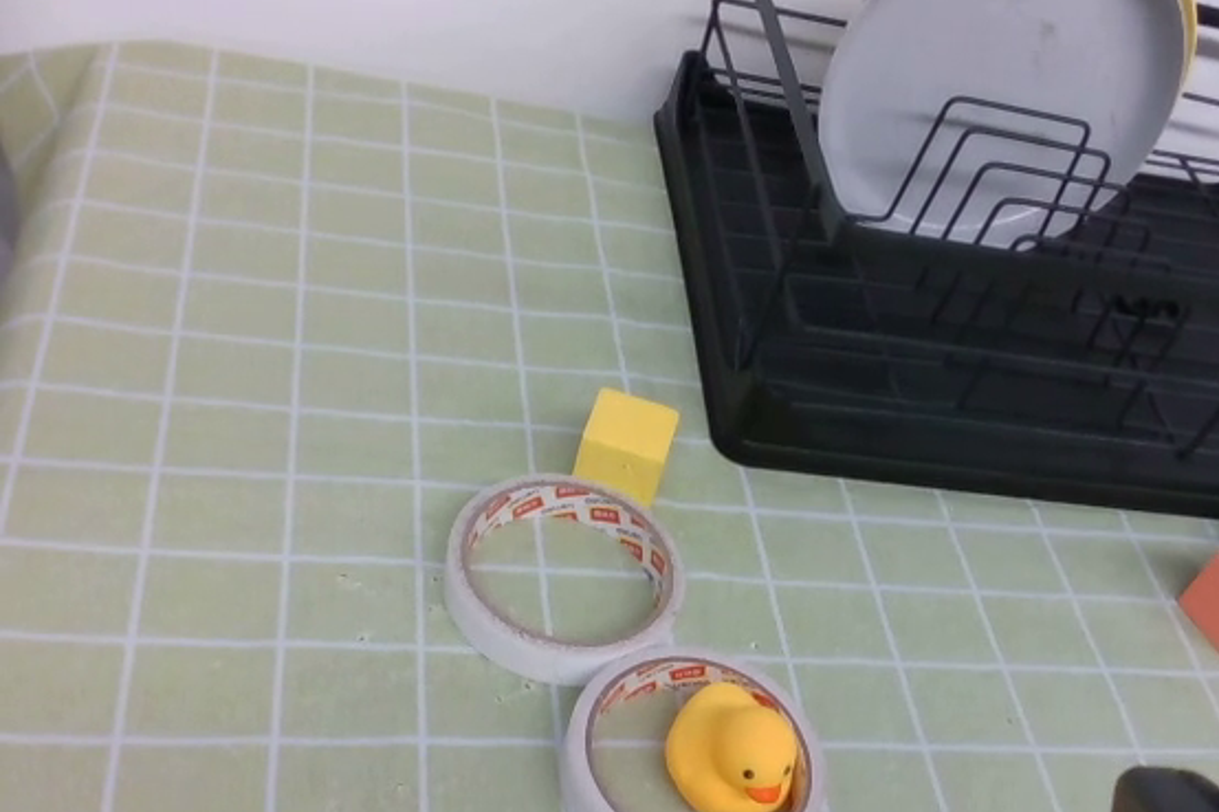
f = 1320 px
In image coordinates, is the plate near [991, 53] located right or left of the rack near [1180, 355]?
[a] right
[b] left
[b] left
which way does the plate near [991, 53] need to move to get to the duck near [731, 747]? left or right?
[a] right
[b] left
[b] left
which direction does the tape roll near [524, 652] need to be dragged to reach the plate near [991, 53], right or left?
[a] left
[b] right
[b] right
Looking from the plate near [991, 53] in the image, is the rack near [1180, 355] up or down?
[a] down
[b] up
[a] down
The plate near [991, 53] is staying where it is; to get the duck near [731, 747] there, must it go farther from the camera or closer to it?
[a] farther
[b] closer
[a] farther
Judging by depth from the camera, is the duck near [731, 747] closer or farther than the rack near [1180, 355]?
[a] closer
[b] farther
[a] closer
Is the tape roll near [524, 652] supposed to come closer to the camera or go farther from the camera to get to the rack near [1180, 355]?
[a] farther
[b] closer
[a] farther
